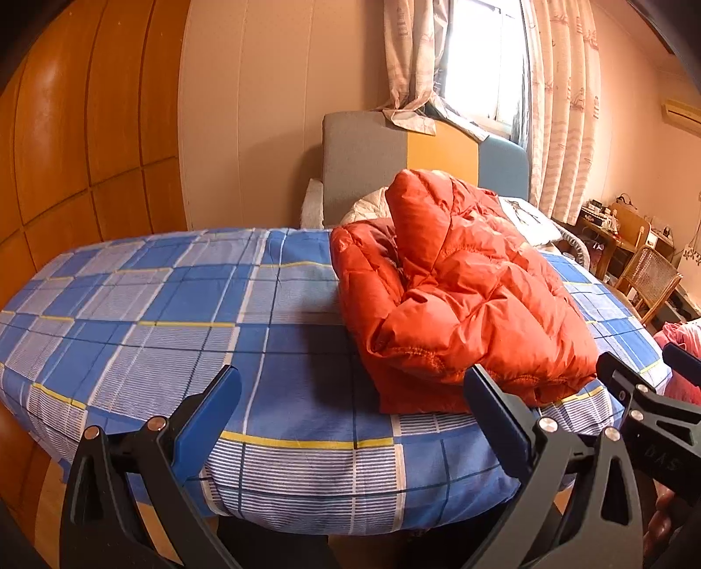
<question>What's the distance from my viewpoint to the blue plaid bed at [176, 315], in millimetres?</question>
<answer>356</answer>
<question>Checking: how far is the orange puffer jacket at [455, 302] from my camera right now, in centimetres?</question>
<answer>21.6</answer>
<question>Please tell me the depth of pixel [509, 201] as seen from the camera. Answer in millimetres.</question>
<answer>1036</answer>
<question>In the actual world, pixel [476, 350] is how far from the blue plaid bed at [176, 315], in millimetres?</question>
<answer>400</answer>
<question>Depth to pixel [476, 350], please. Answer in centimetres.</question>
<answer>18.7</answer>
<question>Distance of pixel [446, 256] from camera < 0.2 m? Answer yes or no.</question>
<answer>No.</answer>
